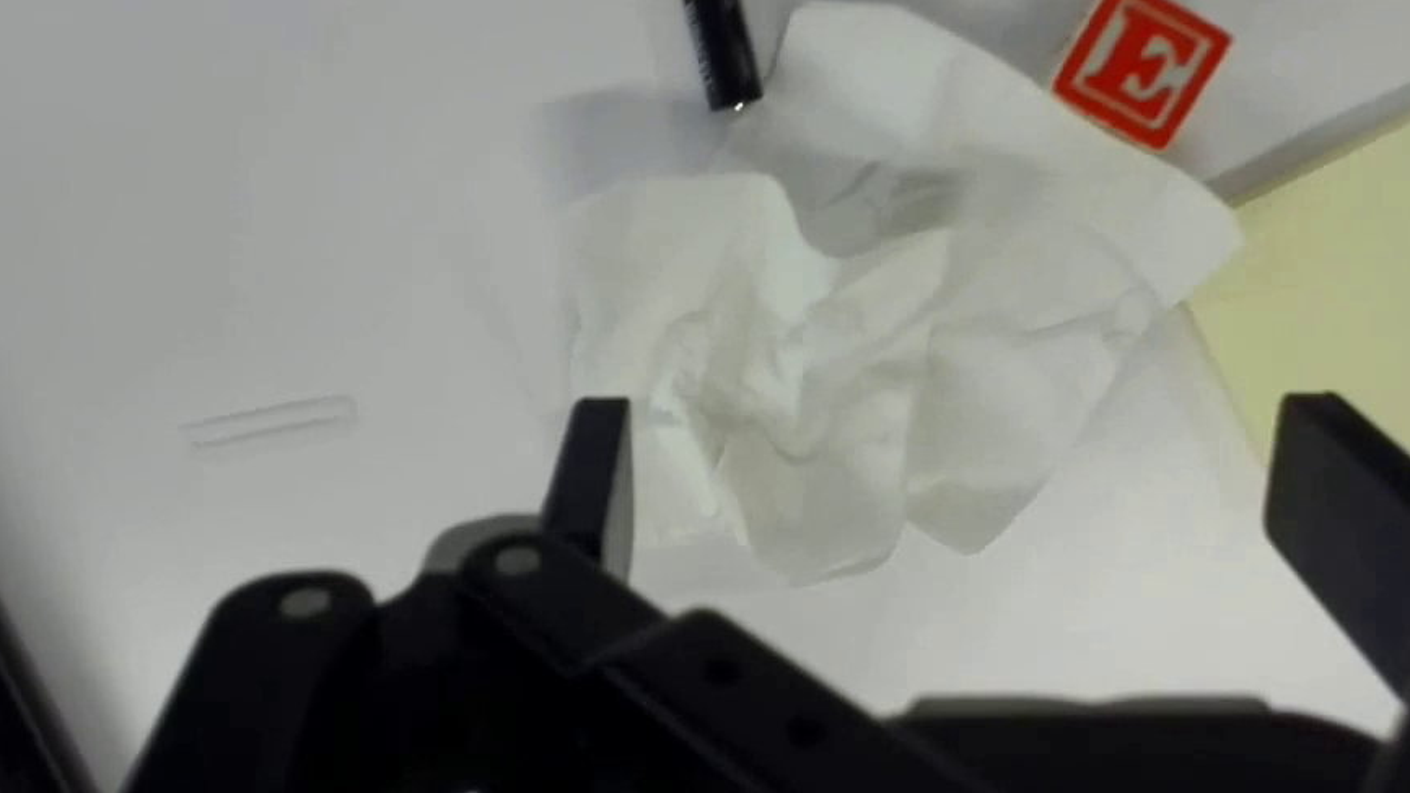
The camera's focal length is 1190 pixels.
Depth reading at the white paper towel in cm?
30.6 cm
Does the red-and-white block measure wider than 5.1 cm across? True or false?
false
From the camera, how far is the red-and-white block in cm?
26.7 cm
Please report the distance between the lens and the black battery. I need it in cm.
30.1 cm
